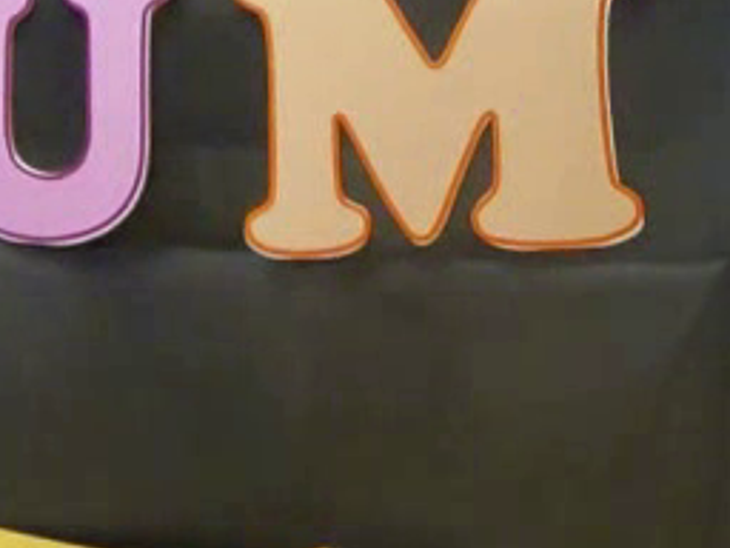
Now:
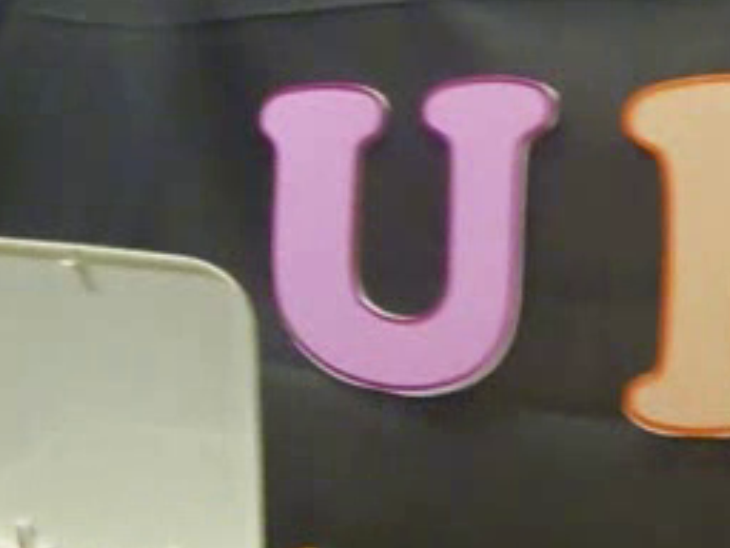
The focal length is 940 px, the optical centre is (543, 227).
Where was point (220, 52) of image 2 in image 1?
out of view
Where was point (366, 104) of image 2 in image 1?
out of view
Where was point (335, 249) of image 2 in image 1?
out of view
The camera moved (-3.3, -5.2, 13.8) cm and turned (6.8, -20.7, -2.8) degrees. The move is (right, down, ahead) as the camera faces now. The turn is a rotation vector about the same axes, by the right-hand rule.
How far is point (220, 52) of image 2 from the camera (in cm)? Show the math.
Match in image 1: out of view, so can't triangulate
Estimated depth ≈ 89.6 cm
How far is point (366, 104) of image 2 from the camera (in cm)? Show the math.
Match in image 1: out of view, so can't triangulate
Estimated depth ≈ 81.1 cm
